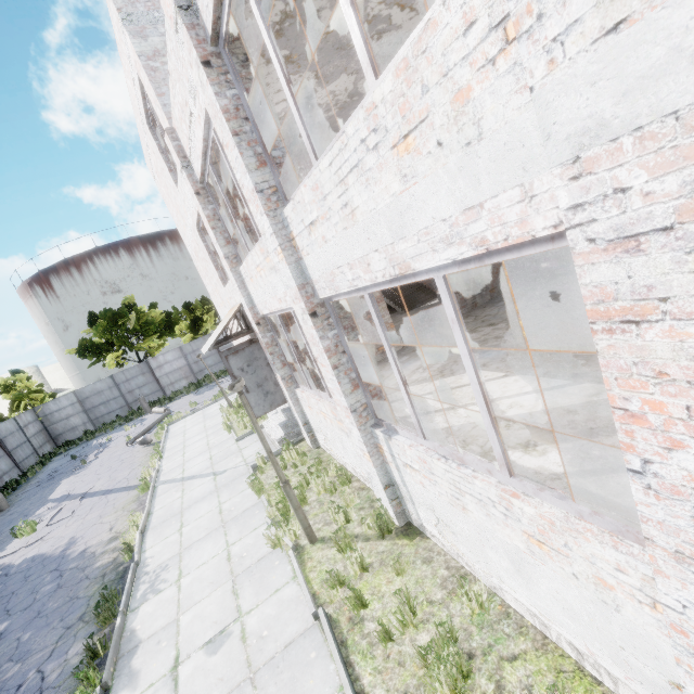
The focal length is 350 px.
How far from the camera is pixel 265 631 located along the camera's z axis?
5.07 m

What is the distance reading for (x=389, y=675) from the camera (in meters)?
3.93

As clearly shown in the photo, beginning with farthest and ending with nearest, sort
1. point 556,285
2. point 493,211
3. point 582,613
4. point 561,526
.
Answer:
point 556,285
point 582,613
point 561,526
point 493,211

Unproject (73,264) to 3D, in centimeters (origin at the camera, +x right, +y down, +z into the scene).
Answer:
(-6298, -1908, 7981)

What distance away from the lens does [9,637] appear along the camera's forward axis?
24.0ft

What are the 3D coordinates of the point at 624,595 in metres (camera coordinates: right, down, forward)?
(2.00, 1.80, 2.51)

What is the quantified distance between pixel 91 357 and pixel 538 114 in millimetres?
37384

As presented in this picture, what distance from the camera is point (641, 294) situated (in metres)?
1.43

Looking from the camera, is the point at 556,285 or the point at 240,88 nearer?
the point at 240,88

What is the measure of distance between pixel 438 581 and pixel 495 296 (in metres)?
11.2

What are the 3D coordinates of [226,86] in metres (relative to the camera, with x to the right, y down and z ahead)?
(-1.60, -3.44, 4.58)

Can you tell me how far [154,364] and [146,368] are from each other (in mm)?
650

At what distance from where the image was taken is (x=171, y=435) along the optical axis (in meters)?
17.9

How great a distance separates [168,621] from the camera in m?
5.97

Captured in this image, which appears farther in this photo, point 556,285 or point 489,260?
point 556,285

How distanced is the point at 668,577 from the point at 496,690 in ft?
8.75

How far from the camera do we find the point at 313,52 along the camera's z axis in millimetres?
5930

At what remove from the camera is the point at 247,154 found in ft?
15.5

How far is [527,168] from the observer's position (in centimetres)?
179

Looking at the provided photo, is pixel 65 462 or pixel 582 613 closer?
pixel 582 613

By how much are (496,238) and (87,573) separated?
11471 mm

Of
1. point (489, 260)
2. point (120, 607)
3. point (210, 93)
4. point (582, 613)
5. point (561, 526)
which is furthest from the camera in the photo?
point (120, 607)

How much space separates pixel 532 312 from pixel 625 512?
301 inches
